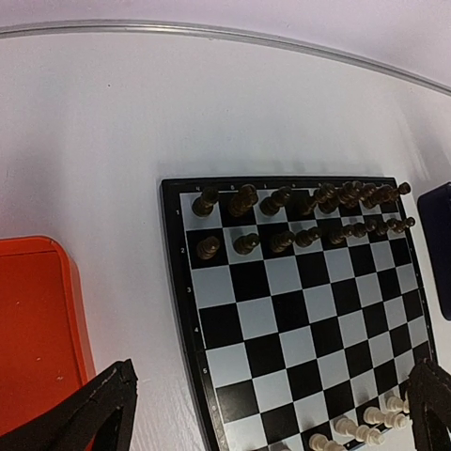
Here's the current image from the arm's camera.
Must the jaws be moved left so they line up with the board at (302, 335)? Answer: no
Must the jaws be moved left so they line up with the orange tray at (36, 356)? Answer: yes
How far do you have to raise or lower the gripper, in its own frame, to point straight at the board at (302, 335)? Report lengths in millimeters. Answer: 119 millimeters down
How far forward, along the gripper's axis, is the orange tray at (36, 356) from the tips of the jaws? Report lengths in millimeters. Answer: about 57 millimeters
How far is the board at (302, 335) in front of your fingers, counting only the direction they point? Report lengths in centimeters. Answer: about 13.5 centimeters
